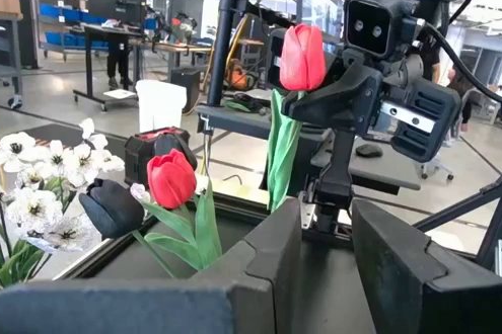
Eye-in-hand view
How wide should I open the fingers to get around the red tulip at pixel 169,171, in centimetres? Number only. 3.4
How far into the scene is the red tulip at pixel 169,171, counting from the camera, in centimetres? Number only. 24.7
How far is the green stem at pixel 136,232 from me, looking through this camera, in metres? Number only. 0.257
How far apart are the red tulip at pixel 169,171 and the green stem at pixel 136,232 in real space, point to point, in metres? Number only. 0.058
